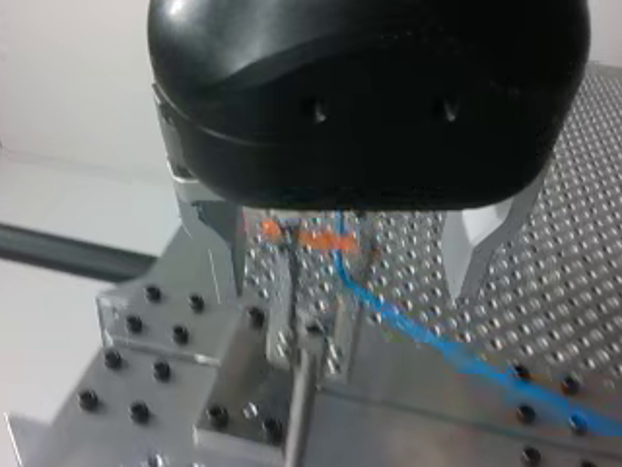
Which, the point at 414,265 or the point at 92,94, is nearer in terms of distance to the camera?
the point at 414,265

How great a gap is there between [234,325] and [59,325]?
106.8 cm

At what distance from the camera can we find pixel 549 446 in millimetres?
333

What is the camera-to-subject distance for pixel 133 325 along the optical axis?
0.37 m

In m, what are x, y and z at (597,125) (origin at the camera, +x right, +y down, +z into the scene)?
(0.341, -0.128, 0.716)

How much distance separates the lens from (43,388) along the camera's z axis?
1.17m

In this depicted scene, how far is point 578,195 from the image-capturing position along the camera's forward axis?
22.54 inches

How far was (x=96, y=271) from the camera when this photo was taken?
18.32 inches

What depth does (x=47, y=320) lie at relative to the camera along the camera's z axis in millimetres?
1317

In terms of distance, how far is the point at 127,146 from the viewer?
1.73 m

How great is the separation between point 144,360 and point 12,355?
1.04 meters

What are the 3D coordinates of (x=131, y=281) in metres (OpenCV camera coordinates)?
(-0.130, 0.035, 0.426)

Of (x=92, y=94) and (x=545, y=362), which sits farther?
(x=92, y=94)

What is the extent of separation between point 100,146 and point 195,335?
1519mm

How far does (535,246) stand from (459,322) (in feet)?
0.42

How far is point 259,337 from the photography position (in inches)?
14.62

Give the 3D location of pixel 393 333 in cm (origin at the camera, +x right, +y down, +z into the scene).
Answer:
(5.5, 6.7, 39.3)

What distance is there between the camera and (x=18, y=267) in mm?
1445

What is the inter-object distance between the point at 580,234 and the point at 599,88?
39.3cm

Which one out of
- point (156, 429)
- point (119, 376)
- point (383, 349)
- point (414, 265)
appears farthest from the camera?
point (414, 265)

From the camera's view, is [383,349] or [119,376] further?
[383,349]

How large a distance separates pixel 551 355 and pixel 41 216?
1510 mm

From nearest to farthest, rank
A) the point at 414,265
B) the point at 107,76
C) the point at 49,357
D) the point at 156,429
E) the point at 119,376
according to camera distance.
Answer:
the point at 156,429 → the point at 119,376 → the point at 414,265 → the point at 49,357 → the point at 107,76
